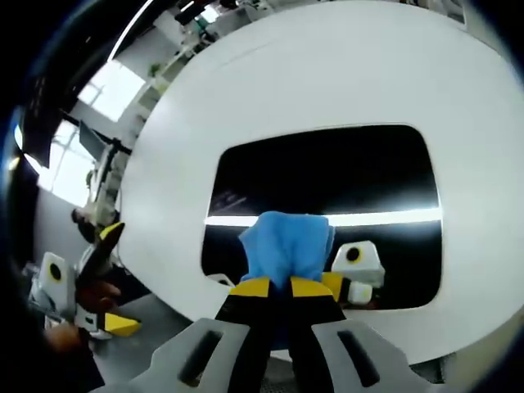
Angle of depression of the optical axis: 55 degrees
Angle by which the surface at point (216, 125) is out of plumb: 90 degrees
